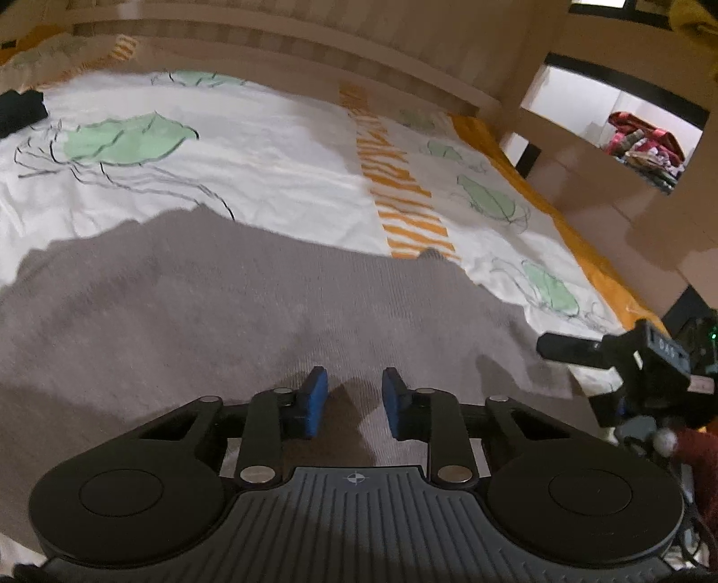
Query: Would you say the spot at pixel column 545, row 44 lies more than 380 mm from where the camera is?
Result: Yep
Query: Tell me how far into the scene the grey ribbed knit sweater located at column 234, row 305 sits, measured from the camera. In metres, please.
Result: 0.213 m
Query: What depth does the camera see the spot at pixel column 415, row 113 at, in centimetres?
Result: 101.4 cm
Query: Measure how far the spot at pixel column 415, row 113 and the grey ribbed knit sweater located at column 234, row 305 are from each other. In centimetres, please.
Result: 107.3 cm
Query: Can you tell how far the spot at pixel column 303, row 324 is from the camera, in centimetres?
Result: 22.0 cm
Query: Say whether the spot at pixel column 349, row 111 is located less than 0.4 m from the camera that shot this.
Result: Nope
